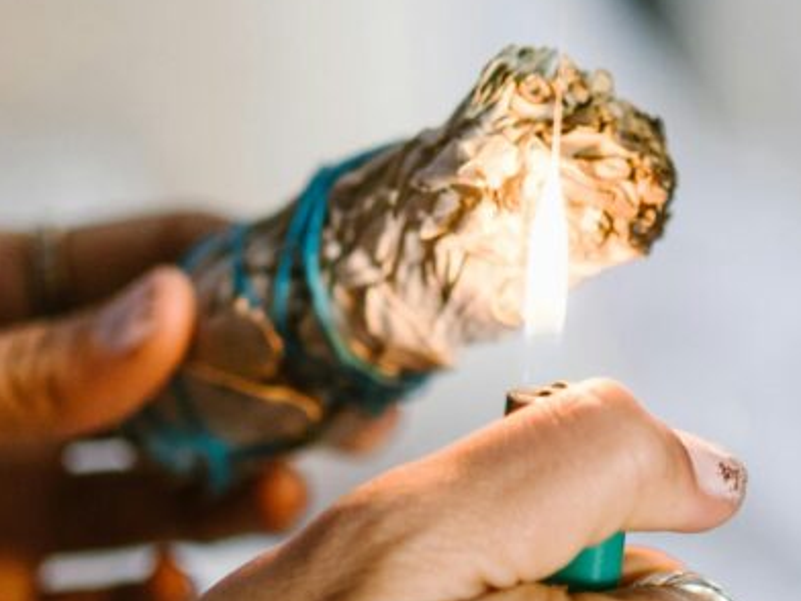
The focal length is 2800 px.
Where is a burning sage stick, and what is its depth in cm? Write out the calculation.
Position in the image: (401, 266)
Edge pixels: (137, 446), (632, 107)
Size in pixels = √((632 − 137)² + (446 − 107)²) = 600 px
Actual size ≈ 8.2 cm
Distance = focal length × actual size ÷ size in pixels = 2800 × 8.2 ÷ 600 = 38.3 cm
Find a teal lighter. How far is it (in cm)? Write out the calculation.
Position in the image: (593, 557)
Edge pixels: (530, 387), (601, 589)
Size in pixels = √((601 − 530)² + (589 − 387)²) = 214 px
Actual size ≈ 2.8 cm
Distance = focal length × actual size ÷ size in pixels = 2800 × 2.8 ÷ 214 = 36.6 cm
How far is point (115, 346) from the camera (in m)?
0.425
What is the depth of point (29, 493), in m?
0.556
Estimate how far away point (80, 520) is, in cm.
55.6
